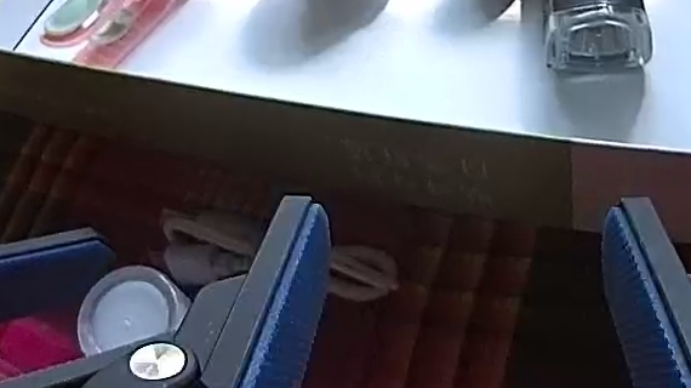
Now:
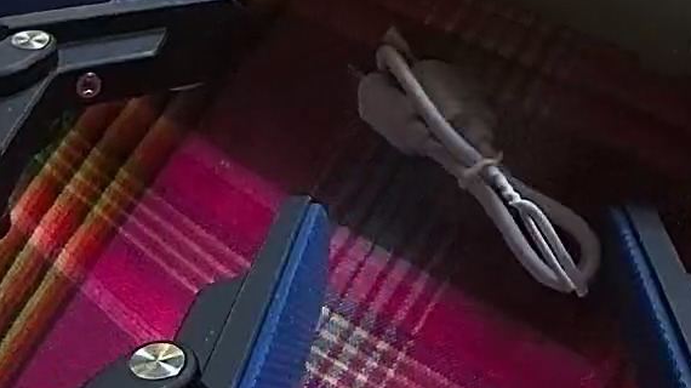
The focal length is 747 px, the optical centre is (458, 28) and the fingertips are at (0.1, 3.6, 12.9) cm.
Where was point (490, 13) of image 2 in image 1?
[218, 179]
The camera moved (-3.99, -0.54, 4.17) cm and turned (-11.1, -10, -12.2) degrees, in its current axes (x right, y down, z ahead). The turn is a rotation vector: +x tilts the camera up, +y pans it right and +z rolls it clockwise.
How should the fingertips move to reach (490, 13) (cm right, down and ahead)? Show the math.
In image 1: (218, 179)
Lens distortion: too large to triangulate
Depth ≈ 15.8 cm
Right of the camera = (x − centre x) × depth / focal length = (490 − 458) × 15.8 / 747 = 0.7 cm
Down from the camera = (y − centre y) × depth / focal length = (13 − 28) × 15.8 / 747 = -0.3 cm
Offset = (right, down, depth) − fingertips = (0.7, -0.3, 15.8) − (0.1, 3.6, 12.9) = (0.6, -3.9, 2.9) cm
Between the fingers? no
